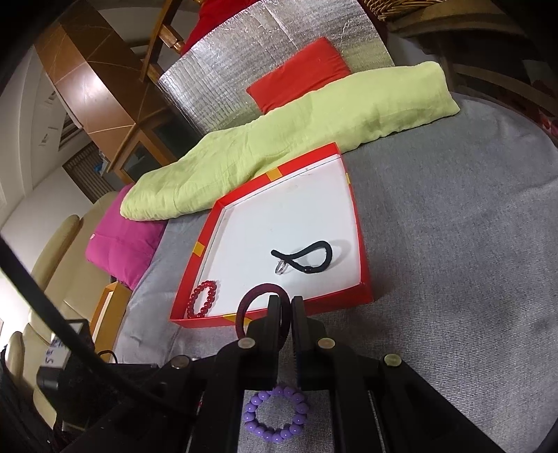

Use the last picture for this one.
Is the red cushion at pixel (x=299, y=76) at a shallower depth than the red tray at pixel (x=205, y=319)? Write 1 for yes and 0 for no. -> 0
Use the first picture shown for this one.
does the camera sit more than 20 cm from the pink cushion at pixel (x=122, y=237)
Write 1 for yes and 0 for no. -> 1
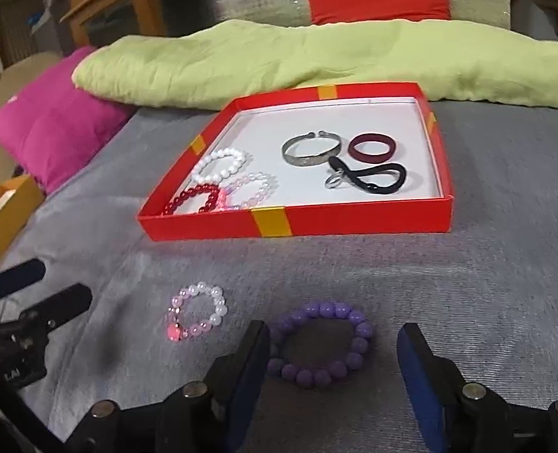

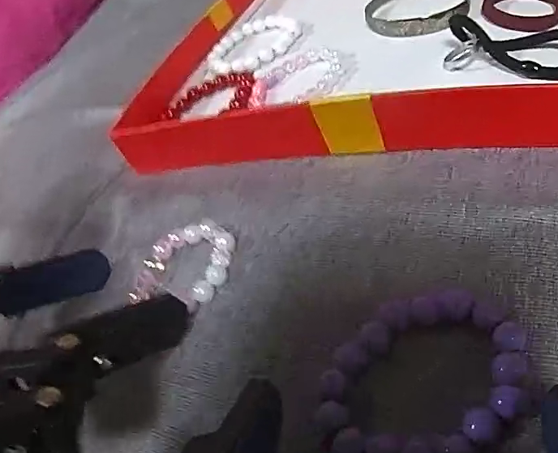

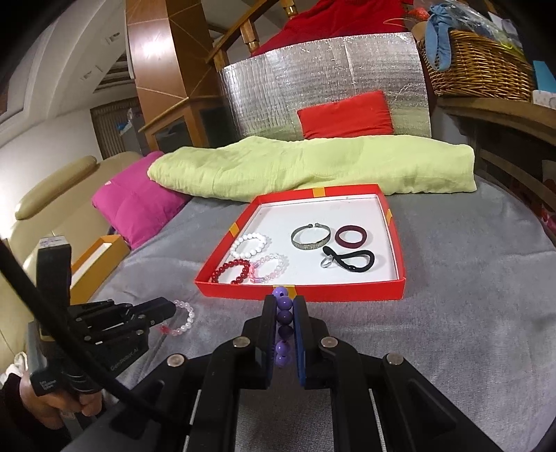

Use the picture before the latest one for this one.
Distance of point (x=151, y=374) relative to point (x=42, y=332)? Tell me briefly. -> About 8 cm.
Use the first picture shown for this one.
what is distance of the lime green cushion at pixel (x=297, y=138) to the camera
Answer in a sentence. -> It's roughly 38 cm from the lens.
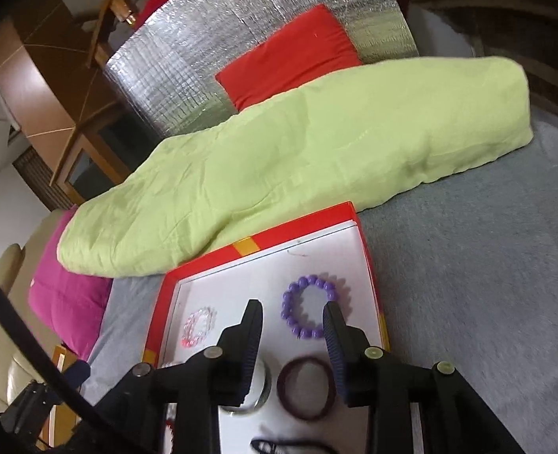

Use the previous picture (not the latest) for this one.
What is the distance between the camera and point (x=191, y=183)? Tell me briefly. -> 53 cm or so.
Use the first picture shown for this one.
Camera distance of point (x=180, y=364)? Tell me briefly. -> Close to 7 cm.
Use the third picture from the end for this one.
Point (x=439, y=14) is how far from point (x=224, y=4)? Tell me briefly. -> Looks like 17 cm.
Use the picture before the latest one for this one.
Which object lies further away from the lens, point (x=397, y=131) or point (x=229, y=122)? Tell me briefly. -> Looks like point (x=229, y=122).
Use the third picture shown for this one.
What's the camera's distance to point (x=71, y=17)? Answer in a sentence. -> I'd estimate 57 cm.
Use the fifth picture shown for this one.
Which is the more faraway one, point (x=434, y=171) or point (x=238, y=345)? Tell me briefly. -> Probably point (x=434, y=171).
